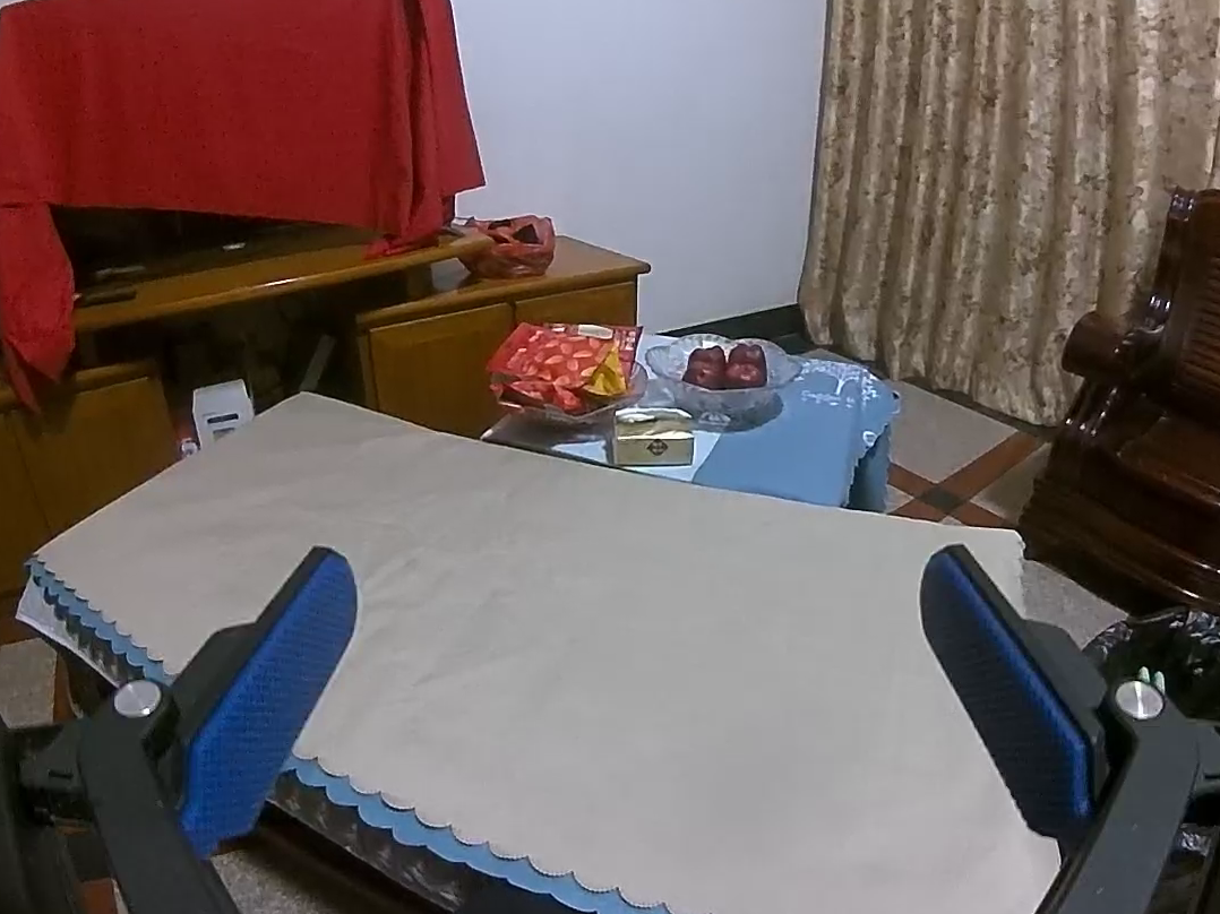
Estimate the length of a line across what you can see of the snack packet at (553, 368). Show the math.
Physical size ~ 25.2 cm
Opposite edges: (487, 365), (634, 373)
Size in the image = sqrt((634 - 487)**2 + (373 - 365)**2) = 147 px
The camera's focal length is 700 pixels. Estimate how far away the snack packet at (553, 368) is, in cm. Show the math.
Distance = focal length * physical size / size in the image = 700 * 25.2 / 147 = 120.0 cm
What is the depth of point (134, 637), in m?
0.61
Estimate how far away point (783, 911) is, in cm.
39.6
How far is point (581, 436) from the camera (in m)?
1.12
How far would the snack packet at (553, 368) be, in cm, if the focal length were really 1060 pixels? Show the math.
Distance = focal length * physical size / size in the image = 1060 * 25.2 / 147 = 181.7 cm
